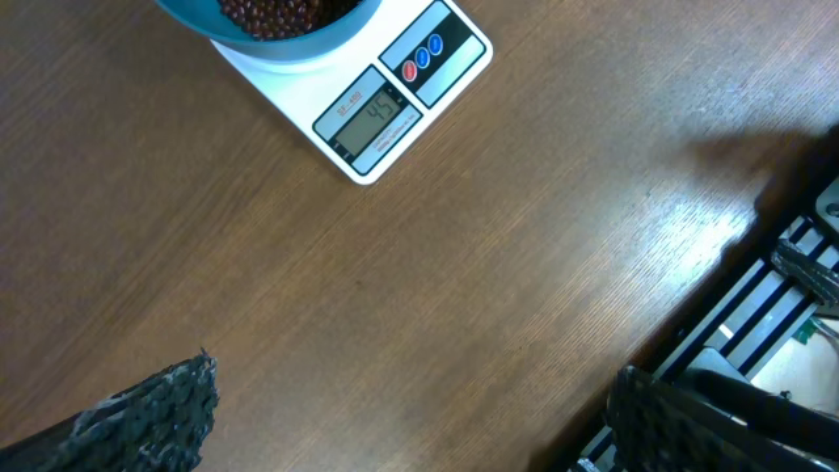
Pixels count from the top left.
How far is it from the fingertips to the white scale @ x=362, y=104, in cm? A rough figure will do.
around 27 cm
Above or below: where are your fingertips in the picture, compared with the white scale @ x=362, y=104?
below
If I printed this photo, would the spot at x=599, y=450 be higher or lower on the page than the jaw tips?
lower
